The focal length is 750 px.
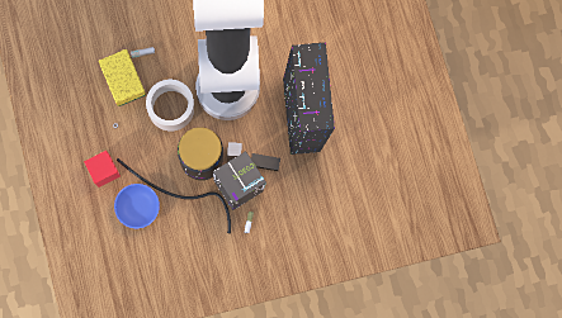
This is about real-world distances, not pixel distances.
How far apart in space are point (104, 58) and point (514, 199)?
4.618 ft

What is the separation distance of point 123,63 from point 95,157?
20.9 centimetres

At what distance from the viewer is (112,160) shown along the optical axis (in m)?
1.52

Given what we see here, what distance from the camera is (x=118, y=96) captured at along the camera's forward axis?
153.2 cm

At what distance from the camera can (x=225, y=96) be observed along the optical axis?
150.0 centimetres

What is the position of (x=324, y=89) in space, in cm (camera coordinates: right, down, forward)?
(7.6, -12.5, 138.4)

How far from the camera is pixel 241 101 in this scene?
1548 millimetres

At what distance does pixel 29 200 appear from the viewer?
7.482ft

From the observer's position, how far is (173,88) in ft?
5.10

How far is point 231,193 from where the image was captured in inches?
56.04

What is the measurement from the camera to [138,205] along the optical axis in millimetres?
1522

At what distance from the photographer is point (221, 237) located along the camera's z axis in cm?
152.6

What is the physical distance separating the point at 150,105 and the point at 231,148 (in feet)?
0.62

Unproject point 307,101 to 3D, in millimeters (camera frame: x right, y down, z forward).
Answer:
(46, -102, 1377)

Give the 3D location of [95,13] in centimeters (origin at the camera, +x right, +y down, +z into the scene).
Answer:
(-39.8, -31.5, 159.9)
